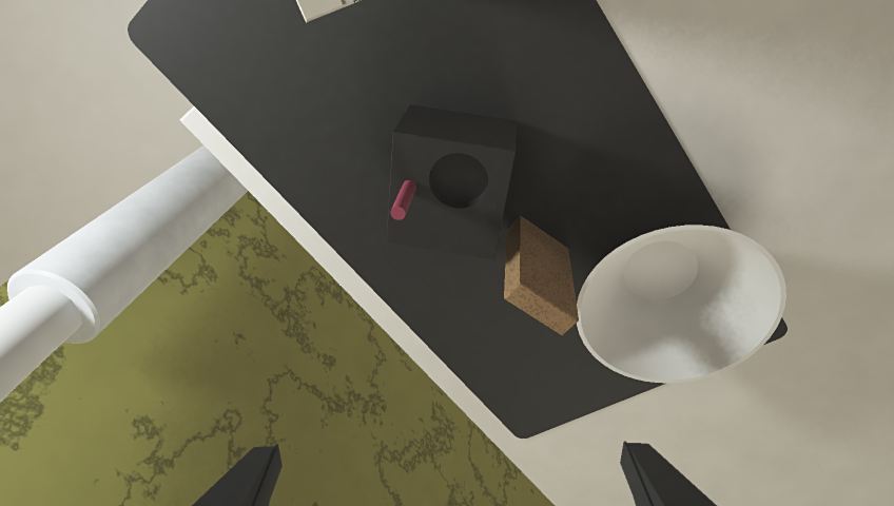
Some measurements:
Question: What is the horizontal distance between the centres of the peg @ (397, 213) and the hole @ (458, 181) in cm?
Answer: 3.3

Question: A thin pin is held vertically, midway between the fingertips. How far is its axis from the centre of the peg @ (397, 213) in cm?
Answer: 6.3

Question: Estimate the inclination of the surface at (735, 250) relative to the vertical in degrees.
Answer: 37

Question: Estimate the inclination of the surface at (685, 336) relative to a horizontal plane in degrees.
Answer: 53

